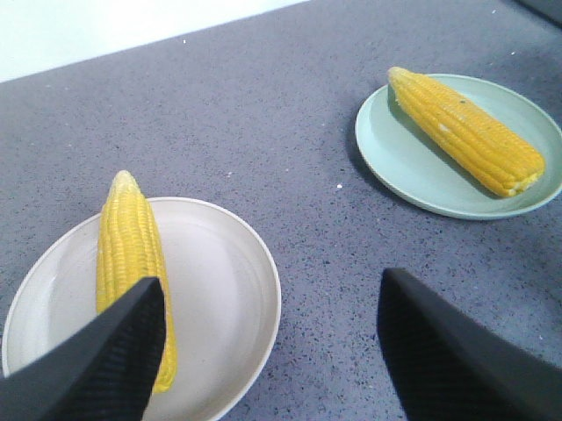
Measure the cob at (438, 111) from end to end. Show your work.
Actual span ≈ 17.1 cm
Opposite edges: (388, 73), (531, 184)
Span in the image = √((531 − 388)² + (184 − 73)²) = 181 px
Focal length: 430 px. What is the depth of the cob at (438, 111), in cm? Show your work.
Distance from the camera = focal length × actual span / span in the image = 430 × 17.1 / 181 = 40.6 cm
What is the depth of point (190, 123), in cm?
47.2
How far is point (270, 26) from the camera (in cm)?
59.9
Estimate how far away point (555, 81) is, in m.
0.500
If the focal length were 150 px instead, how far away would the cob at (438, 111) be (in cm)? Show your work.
Distance from the camera = focal length × actual span / span in the image = 150 × 17.1 / 181 = 14.2 cm
